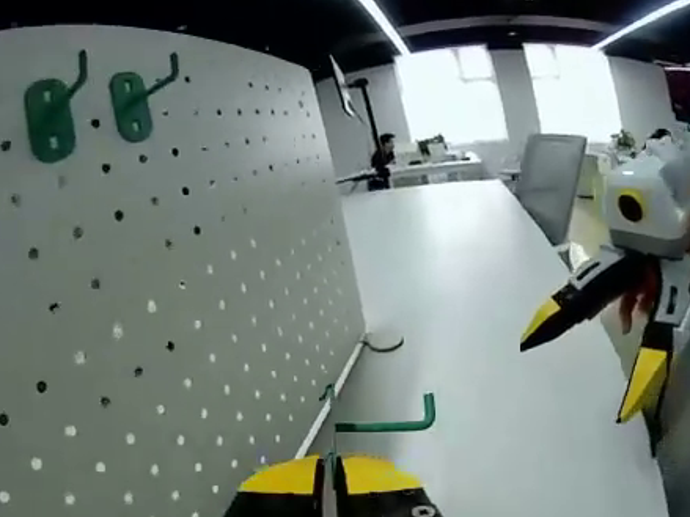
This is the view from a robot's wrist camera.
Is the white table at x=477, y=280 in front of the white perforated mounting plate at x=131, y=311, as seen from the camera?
No
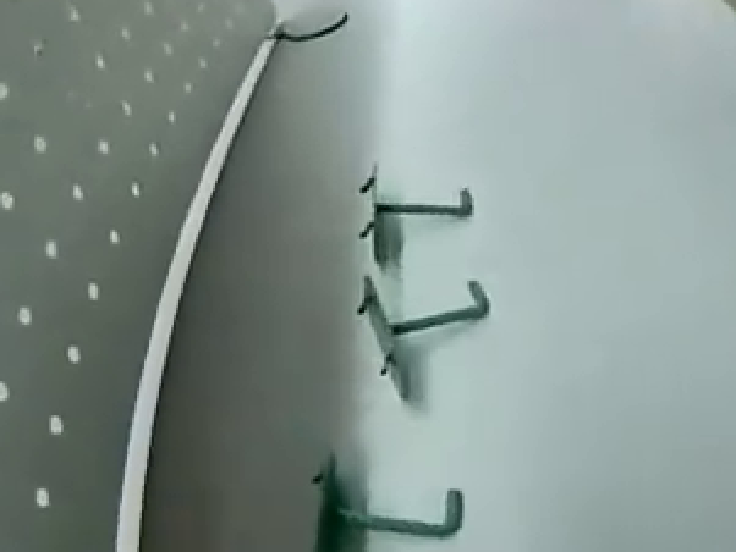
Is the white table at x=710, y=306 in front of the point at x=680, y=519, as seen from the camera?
No
